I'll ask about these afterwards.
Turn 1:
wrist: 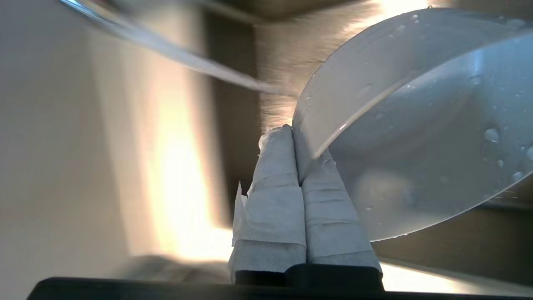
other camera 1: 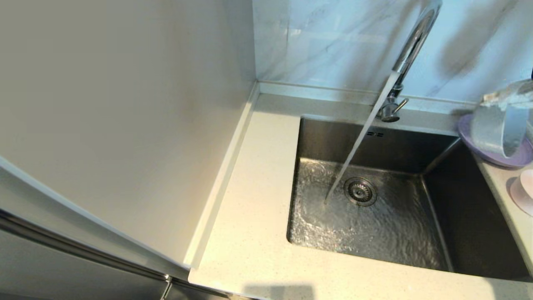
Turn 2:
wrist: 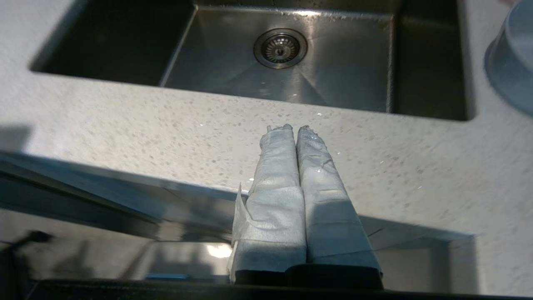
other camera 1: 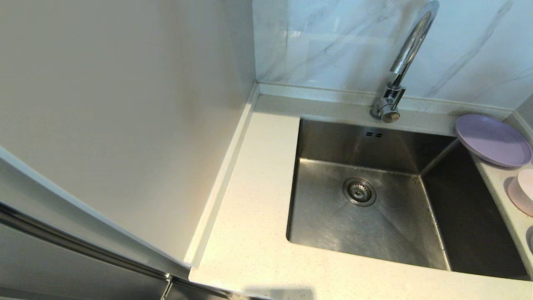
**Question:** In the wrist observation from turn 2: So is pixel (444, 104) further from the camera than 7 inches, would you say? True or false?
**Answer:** True.

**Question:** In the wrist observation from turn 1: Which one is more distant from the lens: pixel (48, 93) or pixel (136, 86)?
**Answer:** Pixel (136, 86).

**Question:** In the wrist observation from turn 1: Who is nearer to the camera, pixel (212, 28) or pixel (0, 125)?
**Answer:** Pixel (0, 125).

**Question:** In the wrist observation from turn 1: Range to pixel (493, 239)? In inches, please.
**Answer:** 14.3 inches.

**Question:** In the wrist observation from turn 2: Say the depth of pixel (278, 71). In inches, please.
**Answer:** 23.2 inches.

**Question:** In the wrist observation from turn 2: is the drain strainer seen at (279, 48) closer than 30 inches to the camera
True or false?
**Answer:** True.

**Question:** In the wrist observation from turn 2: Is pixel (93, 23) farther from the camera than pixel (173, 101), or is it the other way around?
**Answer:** Pixel (93, 23).

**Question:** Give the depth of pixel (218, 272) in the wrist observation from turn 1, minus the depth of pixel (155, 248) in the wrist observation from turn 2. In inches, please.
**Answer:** -12.5 inches.

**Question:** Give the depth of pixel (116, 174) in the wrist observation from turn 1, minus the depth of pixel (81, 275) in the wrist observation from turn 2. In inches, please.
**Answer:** -21.4 inches.

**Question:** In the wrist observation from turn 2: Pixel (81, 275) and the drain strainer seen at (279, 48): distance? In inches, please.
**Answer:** 46.4 inches.

